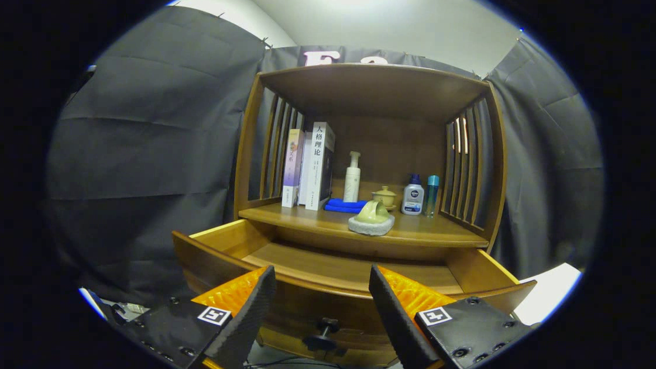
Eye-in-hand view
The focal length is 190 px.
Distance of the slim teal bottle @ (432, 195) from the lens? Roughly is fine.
I'd estimate 53 centimeters.

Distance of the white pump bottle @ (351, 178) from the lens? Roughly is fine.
I'd estimate 58 centimeters.

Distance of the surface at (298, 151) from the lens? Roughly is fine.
I'd estimate 52 centimeters.

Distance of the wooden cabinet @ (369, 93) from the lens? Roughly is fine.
I'd estimate 47 centimeters.

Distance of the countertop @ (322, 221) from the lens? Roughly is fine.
I'd estimate 40 centimeters.

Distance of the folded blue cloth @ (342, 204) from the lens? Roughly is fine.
I'd estimate 53 centimeters.

